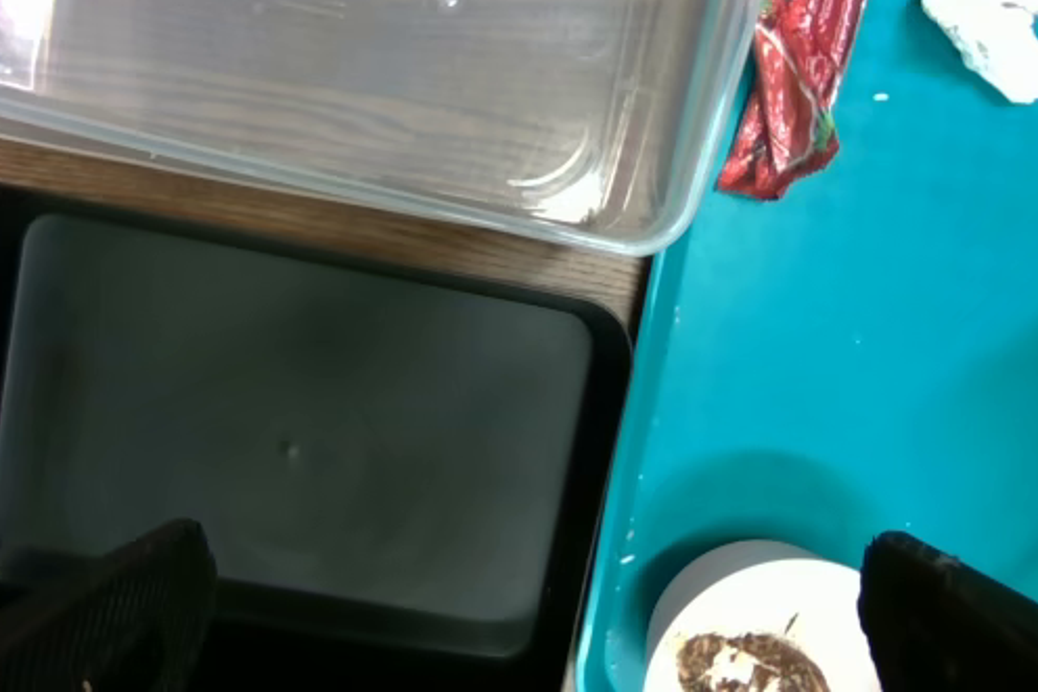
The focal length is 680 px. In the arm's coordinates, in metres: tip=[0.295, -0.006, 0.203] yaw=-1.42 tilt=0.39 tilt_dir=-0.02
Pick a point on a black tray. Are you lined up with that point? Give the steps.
Black tray: pixel (168, 368)
Spot straight below the gripper: (504, 356)
Gap right in the image: about -0.149 m
Gap up in the image: about -0.007 m
Image right, in the arm's axes = (cos(yaw), sin(yaw)) = (cos(-1.42), sin(-1.42)) = (0.150, -0.989)
Image up, in the arm's axes = (-sin(yaw), cos(yaw)) = (0.989, 0.150)
Move = gap right * image right + gap up * image up = -0.149 * (0.150, -0.989) + (-0.007) * (0.989, 0.150) = (-0.029, 0.146) m
Target = tip + move = (0.295, -0.006) + (-0.029, 0.146) = (0.266, 0.140) m
Length of the move = sqrt((-0.029)^2 + 0.146^2) = 0.149 m
Lined up (within 0.02 m)? 0.149 >= 0.02, so no
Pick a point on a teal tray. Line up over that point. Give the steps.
Teal tray: pixel (921, 368)
Spot straight below the gripper: (504, 356)
Gap right in the image: about 0.193 m
Gap up in the image: about -0.006 m
Image right, in the arm's axes = (cos(yaw), sin(yaw)) = (cos(-1.42), sin(-1.42)) = (0.150, -0.989)
Image up, in the arm's axes = (-sin(yaw), cos(yaw)) = (0.989, 0.150)
Move = gap right * image right + gap up * image up = 0.193 * (0.150, -0.989) + (-0.006) * (0.989, 0.150) = (0.023, -0.192) m
Target = tip + move = (0.295, -0.006) + (0.023, -0.192) = (0.318, -0.198) m
Length of the move = sqrt(0.023^2 + (-0.192)^2) = 0.193 m
Lined up before moving (within 0.02 m)? 0.193 >= 0.02, so no
